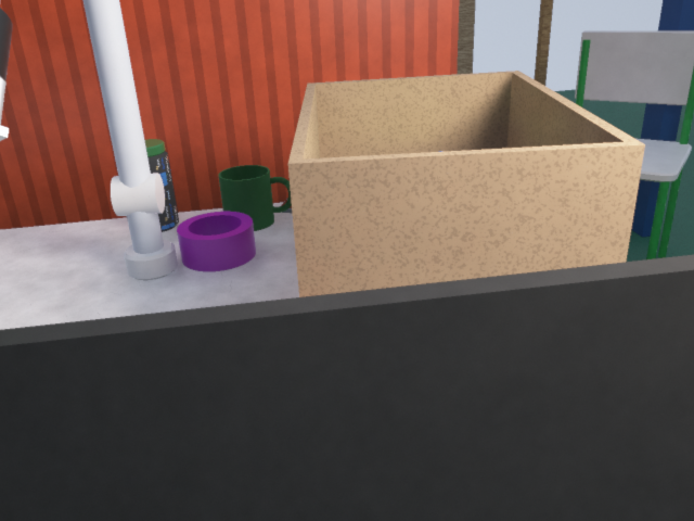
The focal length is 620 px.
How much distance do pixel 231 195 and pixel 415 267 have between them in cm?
45.9

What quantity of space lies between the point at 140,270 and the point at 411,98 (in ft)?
1.476

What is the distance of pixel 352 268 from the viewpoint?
1.898 feet

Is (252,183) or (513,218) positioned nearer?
(513,218)

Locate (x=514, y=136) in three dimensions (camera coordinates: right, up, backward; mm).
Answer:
(235, 174, -887)

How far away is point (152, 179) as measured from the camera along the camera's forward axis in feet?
2.616

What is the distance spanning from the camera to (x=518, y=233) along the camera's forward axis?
566 mm

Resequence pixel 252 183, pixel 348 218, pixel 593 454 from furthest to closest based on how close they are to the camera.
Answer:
1. pixel 252 183
2. pixel 348 218
3. pixel 593 454

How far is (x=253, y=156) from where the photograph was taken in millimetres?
1383

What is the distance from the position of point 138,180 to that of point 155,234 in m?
0.079

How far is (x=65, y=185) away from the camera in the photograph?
134.4cm

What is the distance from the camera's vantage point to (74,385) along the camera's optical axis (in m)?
0.372

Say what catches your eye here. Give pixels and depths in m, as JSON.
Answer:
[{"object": "mug", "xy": [252, 193], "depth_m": 0.952}]

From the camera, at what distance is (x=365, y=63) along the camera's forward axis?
4.384 feet

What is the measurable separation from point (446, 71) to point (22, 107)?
90.2 cm

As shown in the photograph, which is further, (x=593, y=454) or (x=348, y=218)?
(x=348, y=218)

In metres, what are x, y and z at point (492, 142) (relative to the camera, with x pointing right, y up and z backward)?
(0.214, 0.173, -0.926)

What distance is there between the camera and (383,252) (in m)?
0.572
